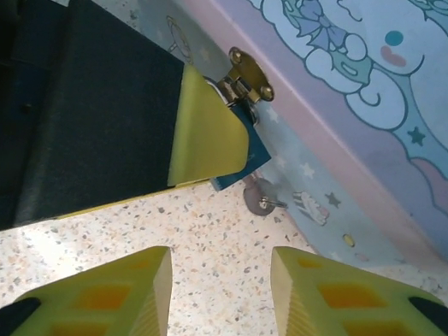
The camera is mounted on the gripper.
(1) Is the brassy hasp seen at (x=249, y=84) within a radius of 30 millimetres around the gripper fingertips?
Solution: nope
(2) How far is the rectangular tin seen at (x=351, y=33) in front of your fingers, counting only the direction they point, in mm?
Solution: 39 millimetres
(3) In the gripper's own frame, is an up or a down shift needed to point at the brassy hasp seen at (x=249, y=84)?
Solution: up
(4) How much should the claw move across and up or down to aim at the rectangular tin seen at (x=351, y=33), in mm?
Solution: 41 millimetres to the right, 56 millimetres up
